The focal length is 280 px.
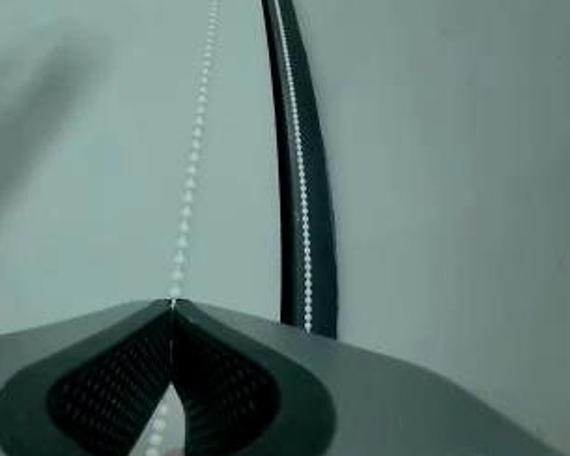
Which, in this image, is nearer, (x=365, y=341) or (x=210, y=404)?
(x=210, y=404)

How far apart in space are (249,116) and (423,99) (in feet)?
0.64

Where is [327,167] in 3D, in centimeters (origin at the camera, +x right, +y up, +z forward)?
(4.2, 5.6, 27.4)

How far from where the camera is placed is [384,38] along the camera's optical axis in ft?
0.50

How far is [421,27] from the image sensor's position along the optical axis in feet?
0.40

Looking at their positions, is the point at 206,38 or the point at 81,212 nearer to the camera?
the point at 81,212

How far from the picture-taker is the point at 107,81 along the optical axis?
245mm

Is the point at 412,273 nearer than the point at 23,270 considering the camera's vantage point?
Yes

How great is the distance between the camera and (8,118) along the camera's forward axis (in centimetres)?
20.3

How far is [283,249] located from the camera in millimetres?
283

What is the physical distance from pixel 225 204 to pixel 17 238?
216 millimetres

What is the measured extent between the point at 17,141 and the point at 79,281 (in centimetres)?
17.8

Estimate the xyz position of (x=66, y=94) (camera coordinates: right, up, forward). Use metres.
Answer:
(-0.240, 0.148, 0.228)

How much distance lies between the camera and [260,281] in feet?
0.88

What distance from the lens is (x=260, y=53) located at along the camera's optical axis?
305mm

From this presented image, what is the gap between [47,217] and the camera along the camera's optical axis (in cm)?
21.1

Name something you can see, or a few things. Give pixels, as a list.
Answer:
- bead chain [197,111]

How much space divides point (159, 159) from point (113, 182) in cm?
5.2
